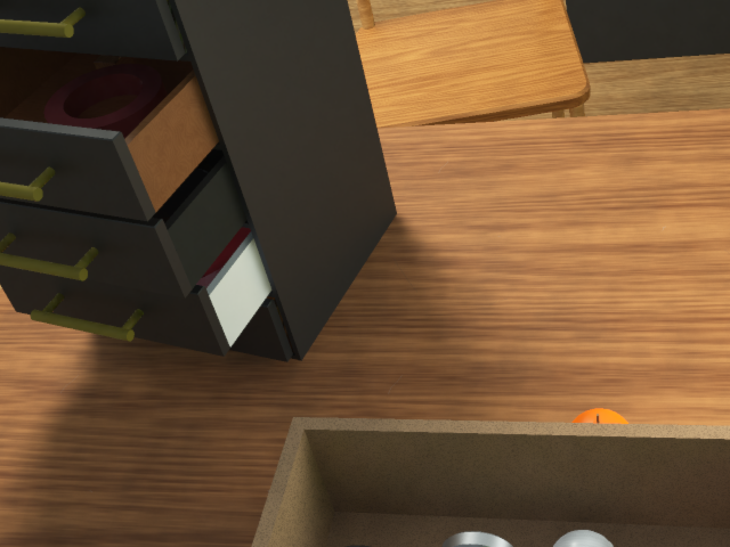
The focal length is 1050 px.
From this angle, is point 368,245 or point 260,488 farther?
point 368,245

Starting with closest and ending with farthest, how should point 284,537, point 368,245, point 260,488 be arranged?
point 284,537, point 260,488, point 368,245

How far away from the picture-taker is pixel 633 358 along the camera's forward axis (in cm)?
102.0

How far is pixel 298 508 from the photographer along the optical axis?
86.3cm

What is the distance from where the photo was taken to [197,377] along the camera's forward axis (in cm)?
112.6

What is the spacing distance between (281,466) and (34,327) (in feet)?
1.686

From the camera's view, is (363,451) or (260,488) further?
(260,488)

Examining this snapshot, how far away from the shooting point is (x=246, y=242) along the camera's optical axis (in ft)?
3.320

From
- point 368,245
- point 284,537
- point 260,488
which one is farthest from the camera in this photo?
point 368,245

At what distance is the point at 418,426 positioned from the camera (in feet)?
2.805

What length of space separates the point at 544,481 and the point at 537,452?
3.8 centimetres

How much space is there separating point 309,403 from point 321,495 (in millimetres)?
159

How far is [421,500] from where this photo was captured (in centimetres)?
91.6

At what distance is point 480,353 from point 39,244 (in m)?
0.440

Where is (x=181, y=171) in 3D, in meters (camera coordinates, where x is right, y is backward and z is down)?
(-0.156, -0.900, -0.087)

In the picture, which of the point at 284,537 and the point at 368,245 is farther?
the point at 368,245

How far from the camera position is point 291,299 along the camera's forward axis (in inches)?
42.32

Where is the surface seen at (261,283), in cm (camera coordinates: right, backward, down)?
(-10.2, -104.0, 1.0)

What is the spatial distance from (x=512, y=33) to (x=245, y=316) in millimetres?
1253

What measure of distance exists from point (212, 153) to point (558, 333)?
1.321 feet

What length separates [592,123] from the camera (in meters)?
1.327

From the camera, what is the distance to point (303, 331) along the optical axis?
1.108 metres

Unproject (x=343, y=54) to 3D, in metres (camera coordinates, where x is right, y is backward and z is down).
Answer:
(-0.022, -1.096, -0.229)
